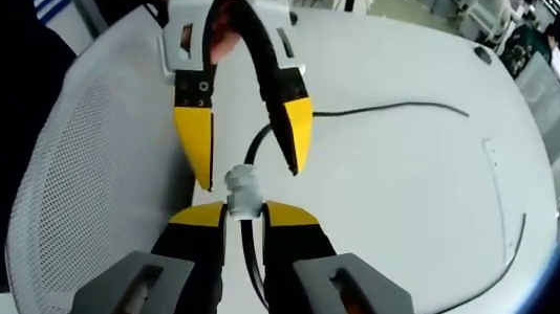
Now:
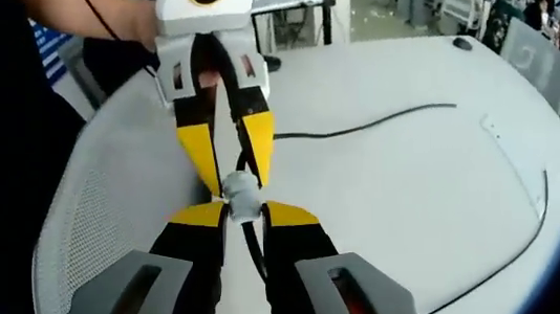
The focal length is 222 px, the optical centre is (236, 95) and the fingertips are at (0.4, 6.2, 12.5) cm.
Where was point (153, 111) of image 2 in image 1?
[149, 55]
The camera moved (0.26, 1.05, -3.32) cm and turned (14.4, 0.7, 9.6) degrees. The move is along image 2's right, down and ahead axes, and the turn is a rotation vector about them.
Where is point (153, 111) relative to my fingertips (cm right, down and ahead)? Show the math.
Match in image 1: (149, 55)
Lens distortion: too large to triangulate
Depth ≈ 33.9 cm
Right of the camera ≈ -13.4 cm
Down from the camera ≈ 2.6 cm
Offset = (right, down, depth) - fingertips = (-13.4, 2.6, 33.9) - (0.4, 6.2, 12.5) = (-13.8, -3.6, 21.4) cm
Between the fingers? no
